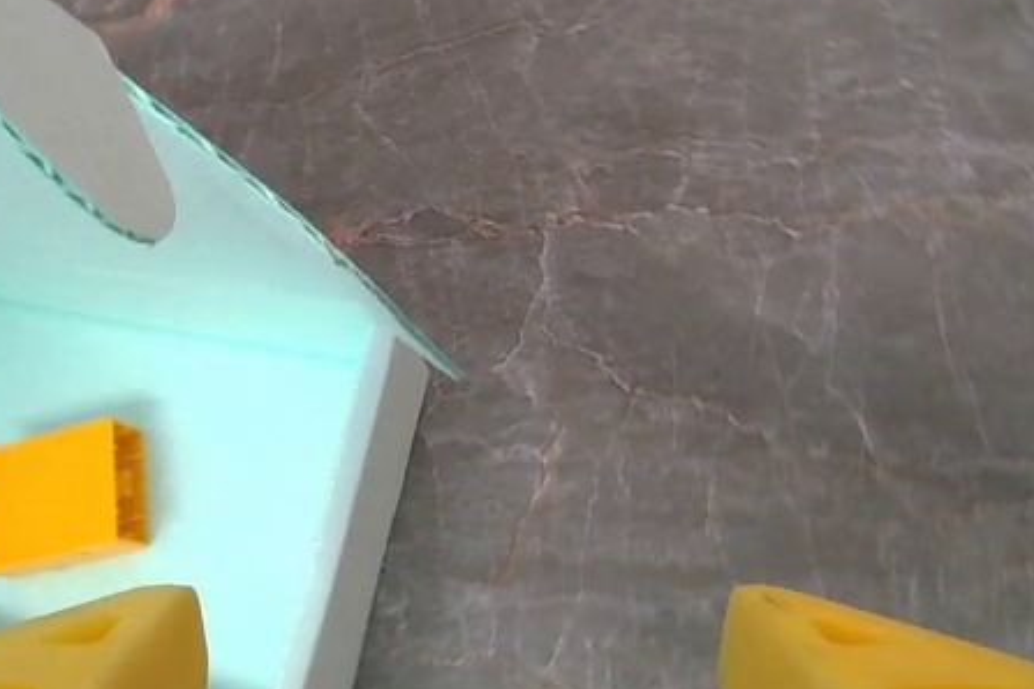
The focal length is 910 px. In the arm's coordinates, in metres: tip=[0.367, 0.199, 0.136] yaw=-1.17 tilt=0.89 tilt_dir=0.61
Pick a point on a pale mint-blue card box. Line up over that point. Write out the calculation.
Pale mint-blue card box: pixel (58, 260)
Where the gripper would land: (593, 654)
Error right in the picture ≈ -0.110 m
Error up in the picture ≈ 0.082 m
Picture right, in the arm's axes = (cos(yaw), sin(yaw)) = (cos(-1.17), sin(-1.17)) = (0.390, -0.921)
Picture up, in the arm's axes = (-sin(yaw), cos(yaw)) = (0.921, 0.390)
Move = error right × picture right + error up × picture up = -0.110 × (0.390, -0.921) + 0.082 × (0.921, 0.390) = (0.033, 0.133) m
Target = tip + move = (0.367, 0.199) + (0.033, 0.133) = (0.400, 0.332) m
Distance to move = √(0.033² + 0.133²) = 0.137 m
Lined up before the move (within 0.02 m)? 0.137 ≥ 0.02, so no
